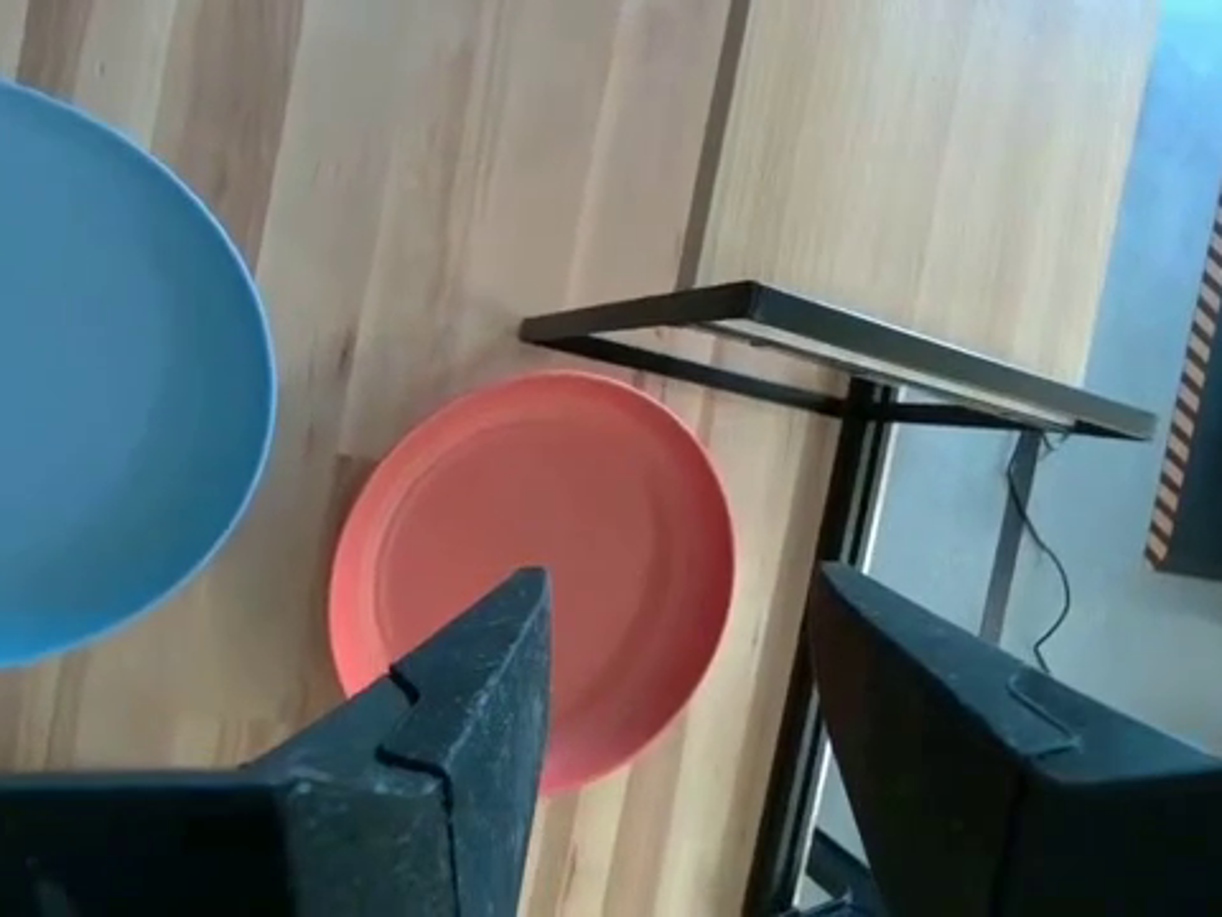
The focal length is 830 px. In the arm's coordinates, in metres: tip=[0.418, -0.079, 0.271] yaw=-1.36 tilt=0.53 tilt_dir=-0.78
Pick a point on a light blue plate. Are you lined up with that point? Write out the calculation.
Light blue plate: pixel (26, 355)
Going straight down, the gripper lands at: (351, 454)
Offset right in the image ≈ -0.116 m
Offset up in the image ≈ 0.040 m
Image right, in the arm's axes = (cos(yaw), sin(yaw)) = (cos(-1.36), sin(-1.36)) = (0.209, -0.978)
Image up, in the arm's axes = (-sin(yaw), cos(yaw)) = (0.978, 0.209)
Move = offset right · image right + offset up · image up = -0.116 · (0.209, -0.978) + 0.040 · (0.978, 0.209) = (0.015, 0.122) m
New position = tip + move = (0.418, -0.079) + (0.015, 0.122) = (0.433, 0.043) m
Distance to move = √(0.015² + 0.122²) = 0.123 m
Lined up (within 0.02 m)? 0.123 ≥ 0.02, so no
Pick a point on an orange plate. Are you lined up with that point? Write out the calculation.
Orange plate: pixel (553, 475)
Going straight down, the gripper lands at: (351, 454)
Offset right in the image ≈ 0.093 m
Offset up in the image ≈ -0.012 m
Image right, in the arm's axes = (cos(yaw), sin(yaw)) = (cos(-1.36), sin(-1.36)) = (0.209, -0.978)
Image up, in the arm's axes = (-sin(yaw), cos(yaw)) = (0.978, 0.209)
Move = offset right · image right + offset up · image up = 0.093 · (0.209, -0.978) + (-0.012) · (0.978, 0.209) = (0.008, -0.093) m
New position = tip + move = (0.418, -0.079) + (0.008, -0.093) = (0.426, -0.172) m
Distance to move = √(0.008² + (-0.093)²) = 0.093 m
Lined up (within 0.02 m)? 0.093 ≥ 0.02, so no
